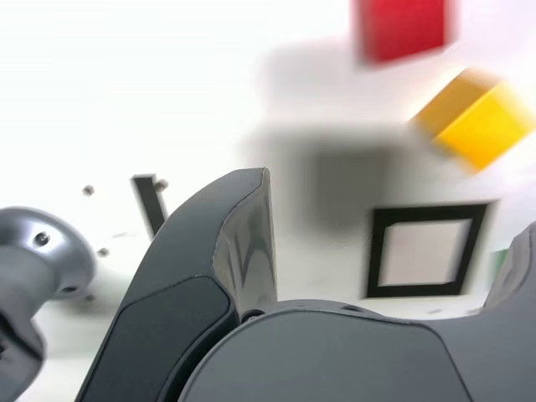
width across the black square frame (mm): 88
